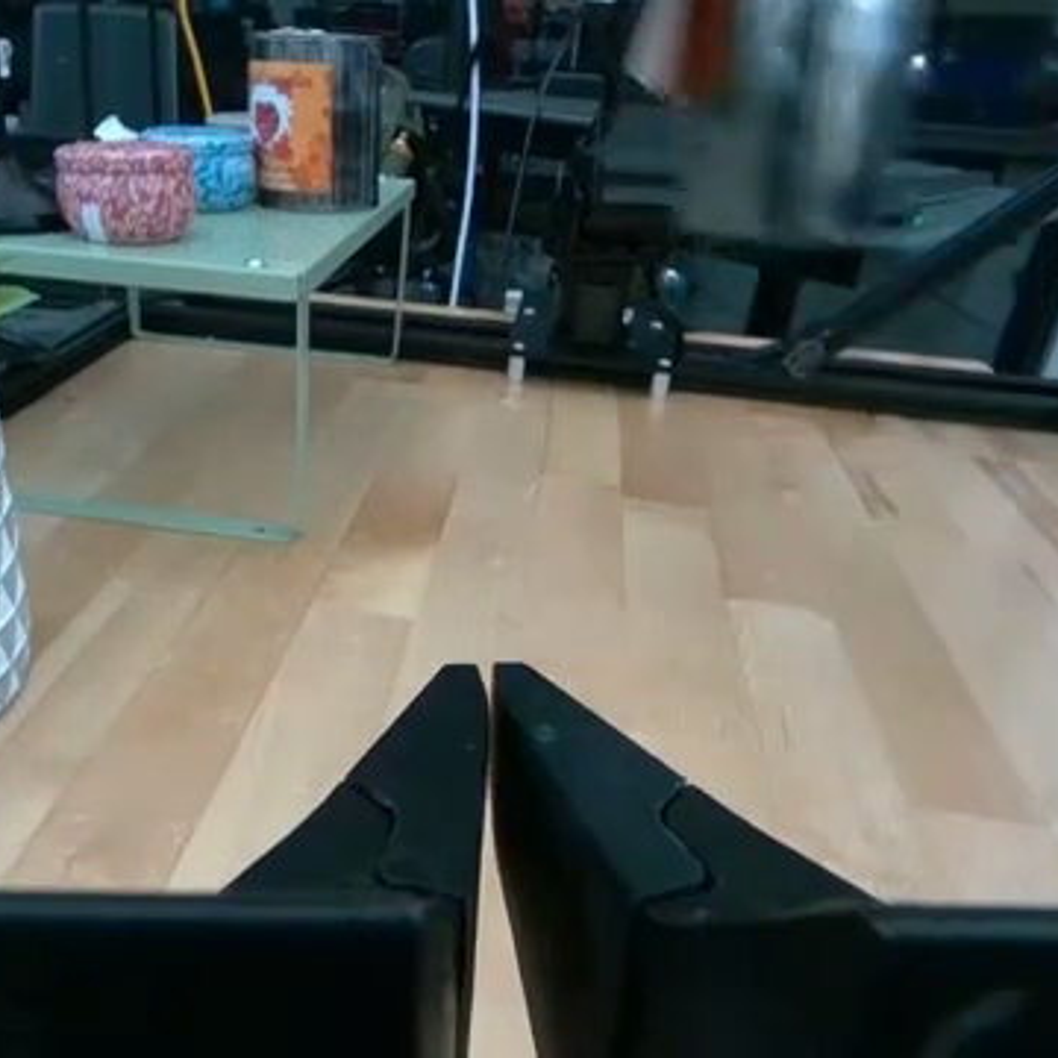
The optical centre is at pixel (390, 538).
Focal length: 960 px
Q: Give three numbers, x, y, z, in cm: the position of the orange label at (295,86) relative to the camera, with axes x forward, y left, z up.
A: (51.4, 5.2, 24.6)
